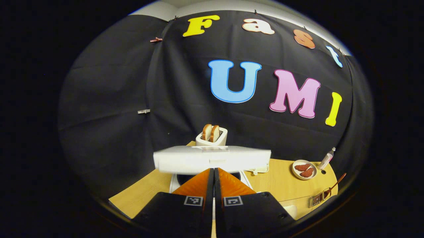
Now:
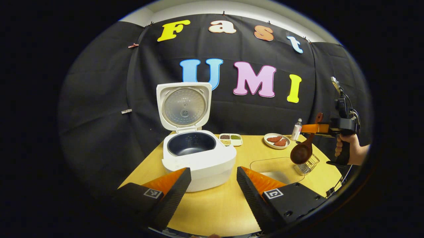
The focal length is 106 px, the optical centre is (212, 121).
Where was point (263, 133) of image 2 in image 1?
[292, 158]
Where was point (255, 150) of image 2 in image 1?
[279, 179]
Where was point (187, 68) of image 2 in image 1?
[217, 71]
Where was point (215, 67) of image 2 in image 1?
[252, 73]
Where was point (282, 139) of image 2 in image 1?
[309, 168]
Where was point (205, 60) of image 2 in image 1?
[239, 63]
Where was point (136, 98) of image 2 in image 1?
[156, 98]
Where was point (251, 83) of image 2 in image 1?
[292, 98]
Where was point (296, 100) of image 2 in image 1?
[334, 123]
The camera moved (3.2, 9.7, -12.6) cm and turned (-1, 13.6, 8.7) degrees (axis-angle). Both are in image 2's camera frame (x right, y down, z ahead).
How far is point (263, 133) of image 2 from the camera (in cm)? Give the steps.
In image 1: (292, 158)
Lens distortion: too large to triangulate
Depth by eye: about 86.1 cm
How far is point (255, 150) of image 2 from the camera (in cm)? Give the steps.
In image 1: (279, 179)
Lens distortion: too large to triangulate
Depth by eye: about 59.5 cm
